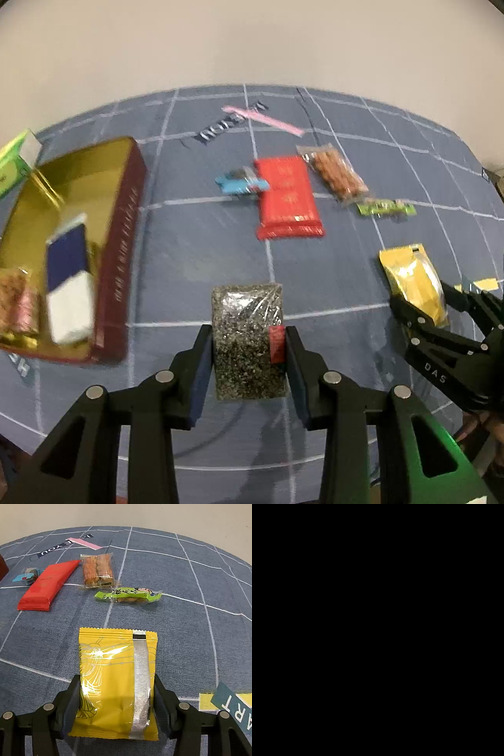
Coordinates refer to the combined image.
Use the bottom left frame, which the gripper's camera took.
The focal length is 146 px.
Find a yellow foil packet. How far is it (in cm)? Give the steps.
Pixel: (117, 681)
Edges: (80, 682), (153, 685)
Size in pixels = sqrt((153 - 80)^2 + (685 - 682)^2) = 73 px
Actual size: about 5.5 cm
Distance = focal length * actual size / size in pixels = 146 * 5.5 / 73 = 11.0 cm
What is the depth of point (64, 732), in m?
0.064
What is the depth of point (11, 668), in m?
0.128
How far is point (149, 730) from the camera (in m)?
0.093
